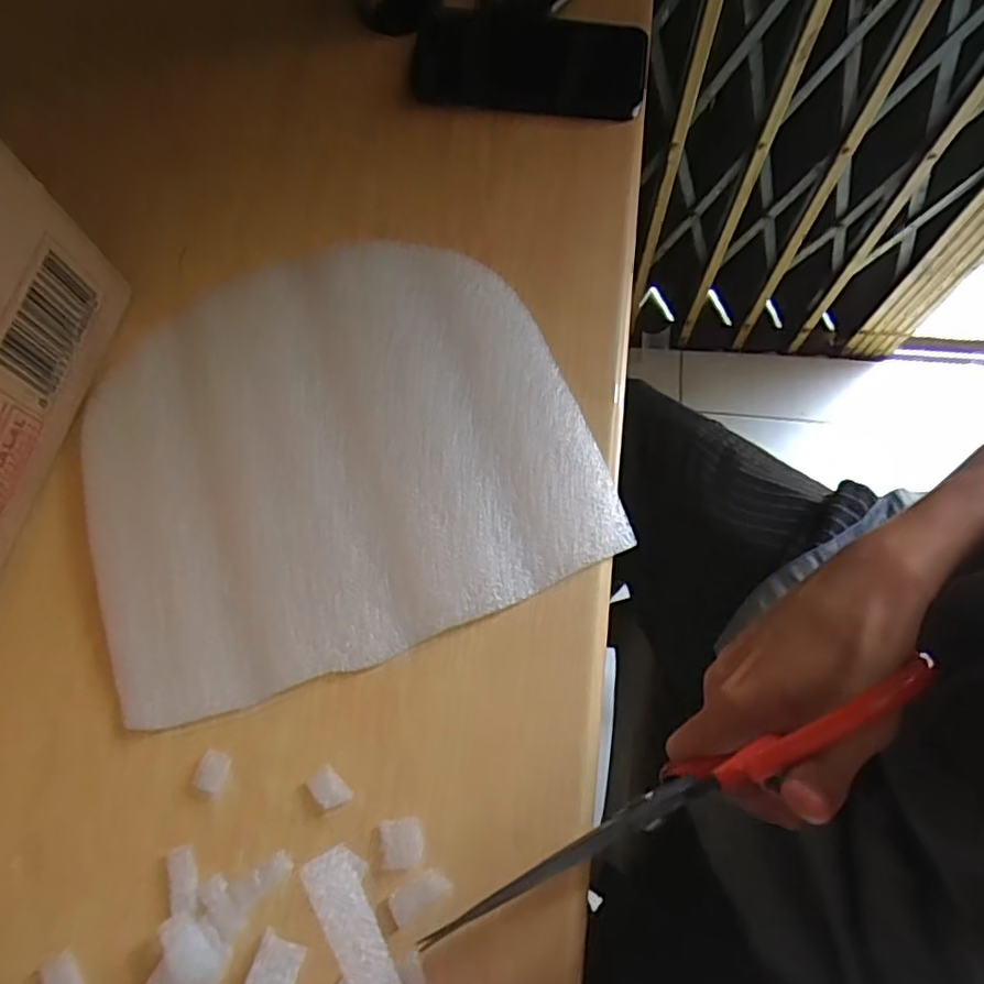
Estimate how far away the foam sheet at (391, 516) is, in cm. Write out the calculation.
Edge pixels: (89, 552), (564, 379)
Physical span ≈ 27.3 cm
Apparent span = sqrt((564 - 89)^2 + (552 - 379)^2) = 506 px
Focal length ≈ 660 px
Distance from the camera = focal length * physical span / apparent span = 660 * 27.3 / 506 = 35.6 cm
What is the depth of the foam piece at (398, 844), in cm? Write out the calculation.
Edge pixels: (401, 817), (401, 872)
Physical span ≈ 2.5 cm
Apparent span = 872 - 817 = 55 px
Distance from the camera = focal length * physical span / apparent span = 660 * 2.5 / 55 = 30.0 cm
